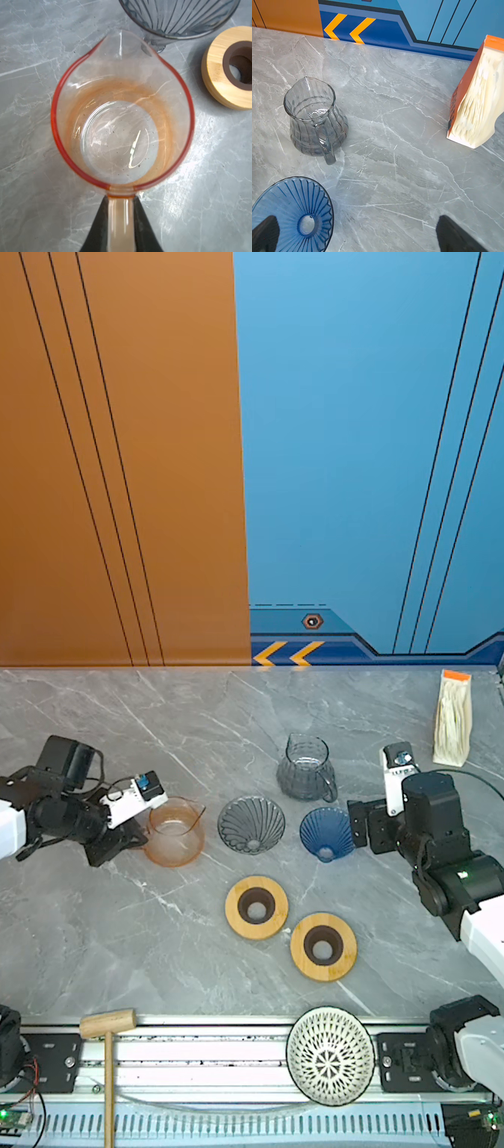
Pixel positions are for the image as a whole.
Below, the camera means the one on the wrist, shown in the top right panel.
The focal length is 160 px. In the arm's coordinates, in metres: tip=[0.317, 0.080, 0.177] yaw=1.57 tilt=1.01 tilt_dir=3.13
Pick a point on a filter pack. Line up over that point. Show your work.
Filter pack: pixel (484, 96)
Where the gripper would land: (356, 230)
Offset right in the image ≈ 0.208 m
Offset up in the image ≈ 0.173 m
Image right, in the arm's axes = (cos(yaw), sin(yaw)) = (cos(1.57), sin(1.57)) = (0.001, 1.000)
Image up, in the arm's axes = (-sin(yaw), cos(yaw)) = (-1.000, 0.001)
Move = offset right × image right + offset up × image up = 0.208 × (0.001, 1.000) + 0.173 × (-1.000, 0.001) = (-0.173, 0.208) m
Goal = tip + move = (0.317, 0.080) + (-0.173, 0.208) = (0.144, 0.288) m
Distance to move = √((-0.173)² + 0.208²) = 0.271 m
Lined up to begin with (within 0.02 m)? 0.271 ≥ 0.02, so no
